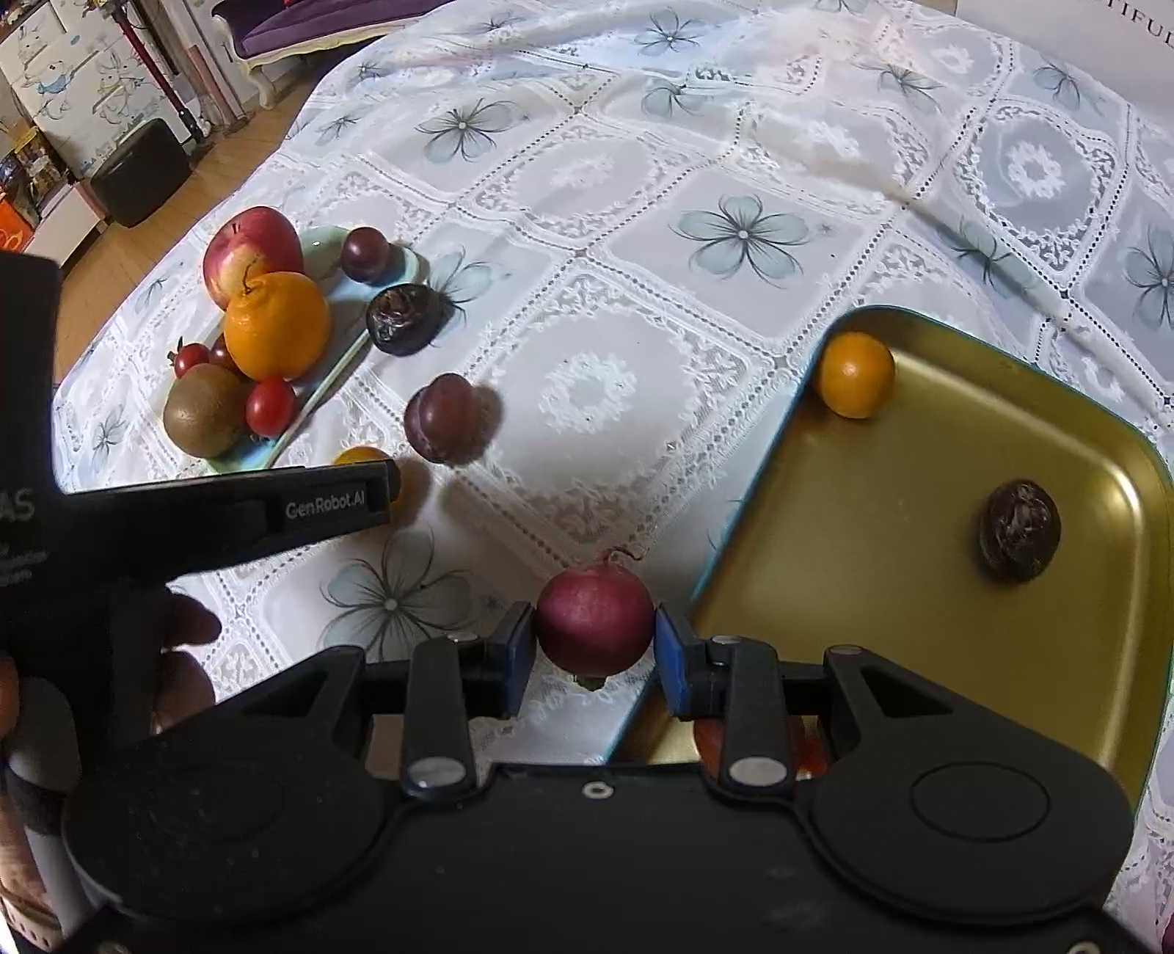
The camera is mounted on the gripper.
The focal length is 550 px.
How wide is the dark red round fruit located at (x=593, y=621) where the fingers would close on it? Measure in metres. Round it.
0.03 m
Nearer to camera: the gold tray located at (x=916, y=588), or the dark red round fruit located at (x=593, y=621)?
the dark red round fruit
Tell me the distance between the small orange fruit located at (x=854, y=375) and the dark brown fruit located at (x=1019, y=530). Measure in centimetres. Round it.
10 cm
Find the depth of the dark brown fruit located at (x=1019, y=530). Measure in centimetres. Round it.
18 cm
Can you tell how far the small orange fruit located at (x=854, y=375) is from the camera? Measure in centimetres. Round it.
21 cm
